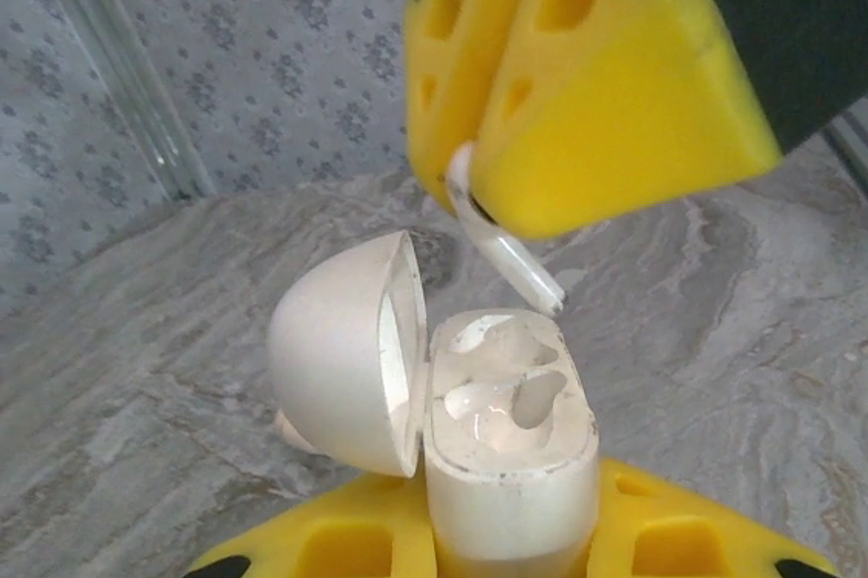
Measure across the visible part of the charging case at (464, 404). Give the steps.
True size ≈ 2.6 cm
Opposite edges: (398, 476), (545, 317)
Apparent size = √((545 - 398)² + (476 - 317)²) = 217 px
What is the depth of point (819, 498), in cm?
24.0
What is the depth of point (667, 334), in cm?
33.7
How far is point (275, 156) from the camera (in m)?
0.74
